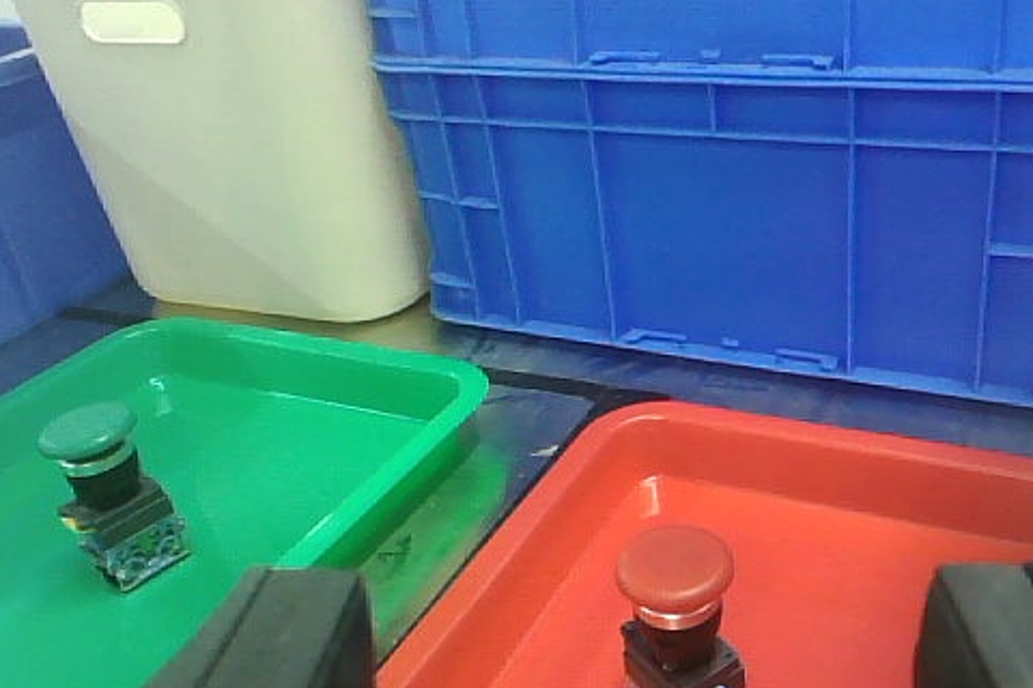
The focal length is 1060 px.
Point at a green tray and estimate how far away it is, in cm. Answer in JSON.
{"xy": [295, 446], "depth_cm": 55.8}
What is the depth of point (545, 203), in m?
0.586
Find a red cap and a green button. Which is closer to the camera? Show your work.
Red cap: at (674, 566), depth ≈ 33.4 cm
Green button: at (89, 431), depth ≈ 44.2 cm
Depths: 33.4 < 44.2
Answer: red cap
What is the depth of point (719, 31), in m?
0.497
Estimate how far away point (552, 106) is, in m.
0.551
